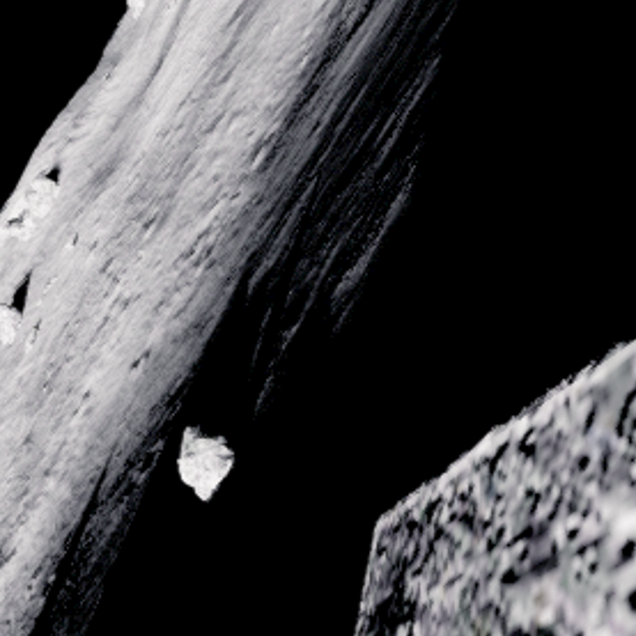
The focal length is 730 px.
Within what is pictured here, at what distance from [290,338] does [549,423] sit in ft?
21.7

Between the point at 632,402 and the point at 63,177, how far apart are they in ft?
230

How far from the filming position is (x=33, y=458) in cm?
4047

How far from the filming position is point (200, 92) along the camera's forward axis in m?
39.8

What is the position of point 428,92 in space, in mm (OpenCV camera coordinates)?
(1109, -2313, 7337)

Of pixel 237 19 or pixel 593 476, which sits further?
pixel 237 19

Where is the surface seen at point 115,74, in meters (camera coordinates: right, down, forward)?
(-20.05, -24.21, 70.42)

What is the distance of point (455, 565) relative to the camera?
147cm

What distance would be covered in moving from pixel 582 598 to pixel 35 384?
163 feet

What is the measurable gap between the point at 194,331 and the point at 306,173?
6.65 meters

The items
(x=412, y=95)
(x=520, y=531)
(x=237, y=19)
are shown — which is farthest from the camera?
(x=237, y=19)

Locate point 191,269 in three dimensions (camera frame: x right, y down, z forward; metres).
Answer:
(-4.78, -1.91, 27.40)

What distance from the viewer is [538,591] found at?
1204 millimetres

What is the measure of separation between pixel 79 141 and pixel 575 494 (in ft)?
241

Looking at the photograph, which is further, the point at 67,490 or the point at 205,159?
the point at 205,159

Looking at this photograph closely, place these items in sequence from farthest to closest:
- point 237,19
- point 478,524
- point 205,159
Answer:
1. point 237,19
2. point 205,159
3. point 478,524

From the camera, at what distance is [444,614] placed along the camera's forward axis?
1.46 meters

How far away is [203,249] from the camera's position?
89.4 ft

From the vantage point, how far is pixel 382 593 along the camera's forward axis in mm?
1786

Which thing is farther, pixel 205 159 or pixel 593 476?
pixel 205 159

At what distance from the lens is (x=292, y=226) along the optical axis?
13.8 meters

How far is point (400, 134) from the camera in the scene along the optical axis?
25.2ft

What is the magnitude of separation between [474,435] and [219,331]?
1524cm
